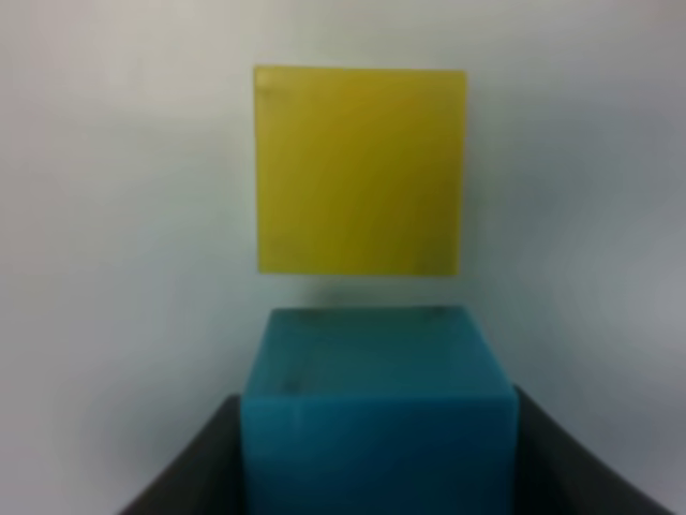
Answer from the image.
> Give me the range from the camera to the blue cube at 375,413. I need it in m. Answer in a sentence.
The depth of the blue cube at 375,413 is 0.108 m.
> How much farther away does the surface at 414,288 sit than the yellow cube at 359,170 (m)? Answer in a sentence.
The surface at 414,288 is more remote from the camera than the yellow cube at 359,170 by 0.045 m.
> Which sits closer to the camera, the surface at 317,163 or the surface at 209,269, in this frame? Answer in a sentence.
Of the surface at 209,269 and the surface at 317,163, the one nearer the lens is the surface at 317,163.
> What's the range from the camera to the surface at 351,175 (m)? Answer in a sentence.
From where the picture was taken, the surface at 351,175 is about 0.125 m away.
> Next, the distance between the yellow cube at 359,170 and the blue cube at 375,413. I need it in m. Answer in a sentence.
The yellow cube at 359,170 and the blue cube at 375,413 sit about 0.046 m from each other.
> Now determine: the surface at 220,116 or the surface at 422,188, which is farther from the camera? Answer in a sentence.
Measured from the camera, the farther of the surface at 220,116 and the surface at 422,188 is the surface at 220,116.
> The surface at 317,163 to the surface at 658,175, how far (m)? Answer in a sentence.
The surface at 658,175 lies at a distance from the surface at 317,163 of about 0.097 m.
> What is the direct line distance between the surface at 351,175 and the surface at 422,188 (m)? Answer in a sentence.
In the real scene, the surface at 351,175 and the surface at 422,188 are separated by 0.014 m, point to point.
